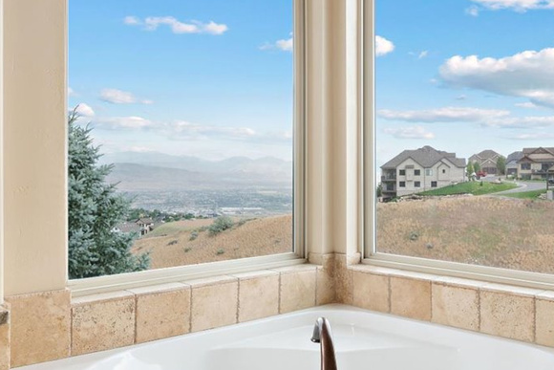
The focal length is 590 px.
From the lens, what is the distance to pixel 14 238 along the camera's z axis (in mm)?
1886

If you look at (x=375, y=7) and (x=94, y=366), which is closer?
(x=94, y=366)

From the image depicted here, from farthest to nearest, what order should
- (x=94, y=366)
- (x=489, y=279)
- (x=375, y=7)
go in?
(x=375, y=7) > (x=489, y=279) > (x=94, y=366)

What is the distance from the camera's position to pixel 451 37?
7.89ft

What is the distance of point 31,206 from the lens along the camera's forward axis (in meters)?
1.92

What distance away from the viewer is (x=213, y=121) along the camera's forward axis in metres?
2.52

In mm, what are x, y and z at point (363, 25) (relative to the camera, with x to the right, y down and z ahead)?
(413, -759, 2733)

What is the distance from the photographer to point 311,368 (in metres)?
2.19

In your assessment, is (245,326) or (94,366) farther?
(245,326)

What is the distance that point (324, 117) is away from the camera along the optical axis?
8.93 ft

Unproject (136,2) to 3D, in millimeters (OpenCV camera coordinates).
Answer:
(-538, -704, 2285)

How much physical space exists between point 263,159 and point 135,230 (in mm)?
683

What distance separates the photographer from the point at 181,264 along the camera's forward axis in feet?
7.93

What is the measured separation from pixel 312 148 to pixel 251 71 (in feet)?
1.53

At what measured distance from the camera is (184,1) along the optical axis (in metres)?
2.42

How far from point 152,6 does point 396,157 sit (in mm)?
1234

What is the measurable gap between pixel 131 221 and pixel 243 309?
1.85 ft

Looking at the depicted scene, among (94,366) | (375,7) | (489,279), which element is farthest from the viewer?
(375,7)

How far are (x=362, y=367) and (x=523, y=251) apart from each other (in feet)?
2.47

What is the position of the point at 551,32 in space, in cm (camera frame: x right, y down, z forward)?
(102, -57, 208)

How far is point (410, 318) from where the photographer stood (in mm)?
2380

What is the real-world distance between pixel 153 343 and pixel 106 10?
1.22 meters

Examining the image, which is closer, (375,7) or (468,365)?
(468,365)
